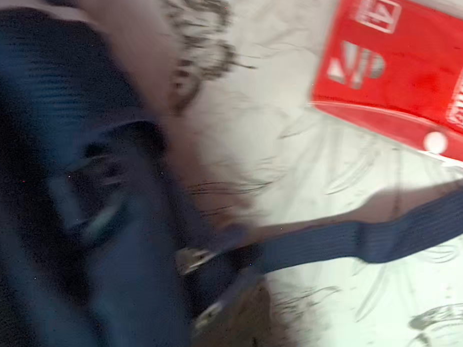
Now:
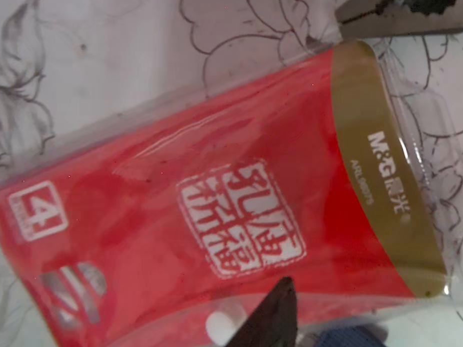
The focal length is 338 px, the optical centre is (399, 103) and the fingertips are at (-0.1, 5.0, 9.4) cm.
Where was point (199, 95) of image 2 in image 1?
out of view
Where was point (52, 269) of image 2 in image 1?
[356, 44]
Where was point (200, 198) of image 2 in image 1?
out of view
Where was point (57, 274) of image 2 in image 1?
[356, 48]
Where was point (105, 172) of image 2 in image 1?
[435, 25]
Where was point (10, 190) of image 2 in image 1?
out of view
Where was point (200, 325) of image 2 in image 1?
[422, 132]
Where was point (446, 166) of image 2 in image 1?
out of view
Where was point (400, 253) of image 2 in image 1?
out of view
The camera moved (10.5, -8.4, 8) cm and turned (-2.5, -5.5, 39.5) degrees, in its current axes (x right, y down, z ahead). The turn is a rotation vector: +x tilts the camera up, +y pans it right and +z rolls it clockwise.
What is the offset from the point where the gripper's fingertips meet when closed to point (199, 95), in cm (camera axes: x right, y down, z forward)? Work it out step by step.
In image 1: out of view, so can't triangulate
Depth by eye ≈ 11.4 cm
Right of the camera = (x - centre x) × depth / focal length = (199 - 399) × 11.4 / 338 = -6.7 cm
Down from the camera = (y - centre y) × depth / focal length = (95 - 103) × 11.4 / 338 = -0.3 cm
From the fingertips = (right, down, depth) - fingertips = (-6.7, -0.3, 11.4) - (-0.1, 5.0, 9.4) = (-6.6, -5.3, 2.0) cm
Between the fingers? no
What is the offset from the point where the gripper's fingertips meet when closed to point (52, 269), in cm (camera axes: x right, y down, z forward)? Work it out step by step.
In image 1: (356, 44)
Lens distortion: small
With the camera's turn undone = (356, 44) rotated by (2.5, 5.5, -39.5) degrees = (354, 61)
Shift in x = 354 - 52 = 302 px
Pixels from centre = 354 - 399 = -45 px
Depth = (focal length × move right - pixels from centre × move ahead) / shift = (338 × 10.5 - (-45) × 8) / 302 = (3549 - (-360)) / 302 = 3909 / 302 = 12.9 cm
Right of the camera ≈ -13.3 cm
Down from the camera ≈ 6.0 cm
From the fingertips = (right, down, depth) - fingertips = (-13.3, 6.0, 12.9) - (-0.1, 5.0, 9.4) = (-13.2, 1.0, 3.5) cm
Between the fingers? no
